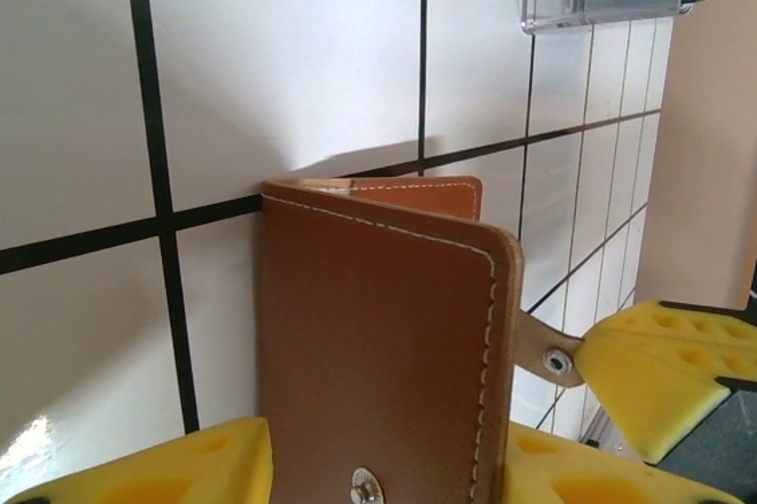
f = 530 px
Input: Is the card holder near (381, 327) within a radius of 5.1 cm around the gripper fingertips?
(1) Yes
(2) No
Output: (1) Yes
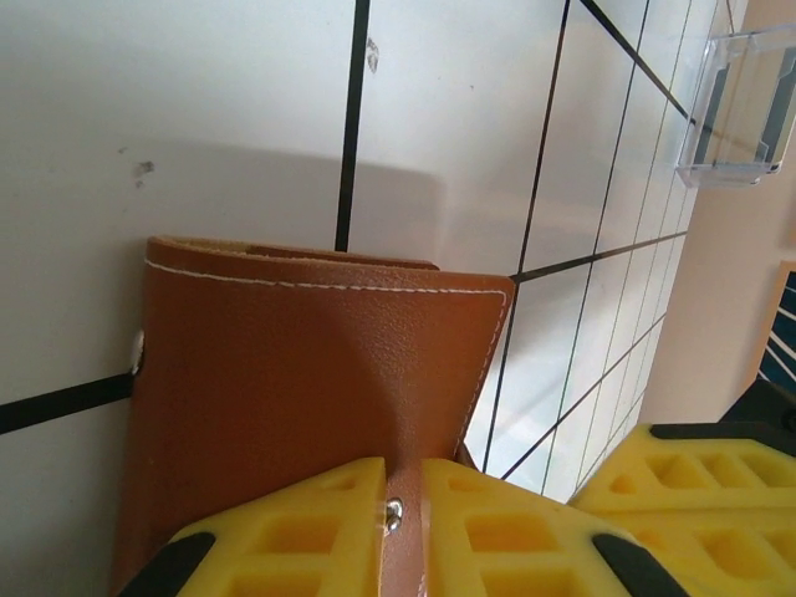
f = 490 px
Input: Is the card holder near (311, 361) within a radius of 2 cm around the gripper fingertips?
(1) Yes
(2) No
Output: (2) No
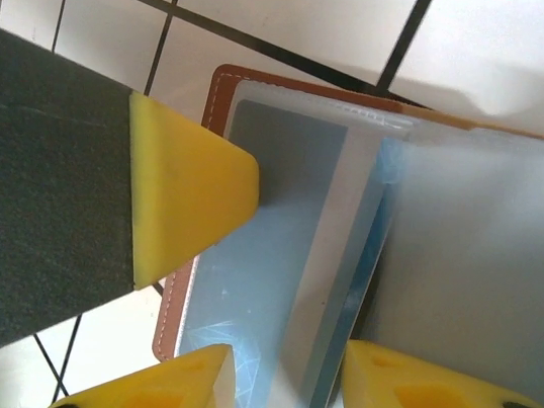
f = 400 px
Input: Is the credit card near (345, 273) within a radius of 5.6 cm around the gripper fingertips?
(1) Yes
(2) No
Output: (1) Yes
